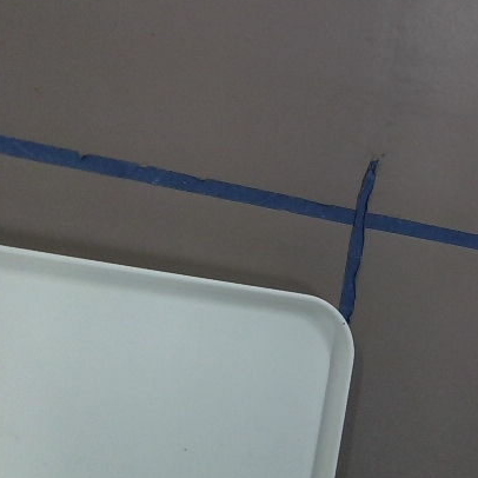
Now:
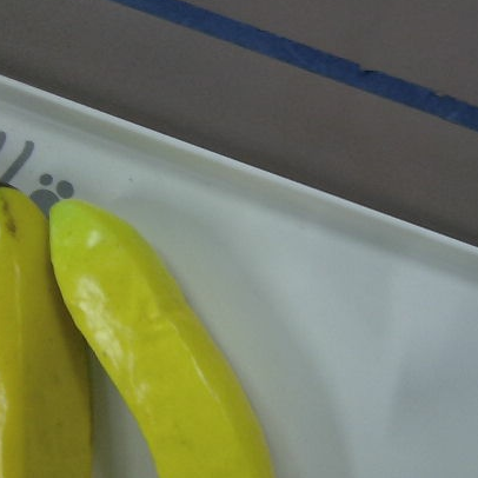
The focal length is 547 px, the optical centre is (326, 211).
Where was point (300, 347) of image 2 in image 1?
[63, 368]
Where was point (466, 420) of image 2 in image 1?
[193, 391]
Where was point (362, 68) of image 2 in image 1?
[80, 154]
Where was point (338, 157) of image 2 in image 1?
[71, 223]
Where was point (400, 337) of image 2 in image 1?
[138, 345]
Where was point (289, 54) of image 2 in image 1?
[18, 150]
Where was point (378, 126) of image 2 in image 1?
[100, 196]
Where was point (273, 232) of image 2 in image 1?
[27, 289]
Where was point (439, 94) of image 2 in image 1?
[144, 166]
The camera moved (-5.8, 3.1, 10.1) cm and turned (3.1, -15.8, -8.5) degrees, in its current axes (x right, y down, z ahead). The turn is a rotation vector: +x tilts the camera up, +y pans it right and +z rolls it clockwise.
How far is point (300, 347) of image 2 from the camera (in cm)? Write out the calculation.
Same point in image 1: (63, 368)
Lens distortion: small
Corrected for the turn = (63, 368) rotated by (-3.1, 15.8, 8.5) degrees = (208, 358)
Disparity in x = 208 - 300 = -92 px
Pixels from centre = 208 - 326 = -118 px
Depth = (focal length · move right - pixels from centre · move ahead) / disparity = (547 · (-5.8) - (-118) · 10.1) / (-92) = (-3172.6 - (-1191.8)) / (-92) = -1980.8 / (-92) = 21.5 cm
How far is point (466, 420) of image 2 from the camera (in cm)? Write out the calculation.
Same point in image 1: (193, 391)
Lens distortion: small
Corrected for the turn = (193, 391) rotated by (-3.1, 15.8, 8.5) degrees = (318, 407)
Disparity in x = 318 - 466 = -148 px
Pixels from centre = 318 - 326 = -8 px
Depth = (focal length · move right - pixels from centre · move ahead) / disparity = (547 · (-5.8) - (-8) · 10.1) / (-148) = (-3172.6 - (-80.8)) / (-148) = -3091.8 / (-148) = 20.9 cm
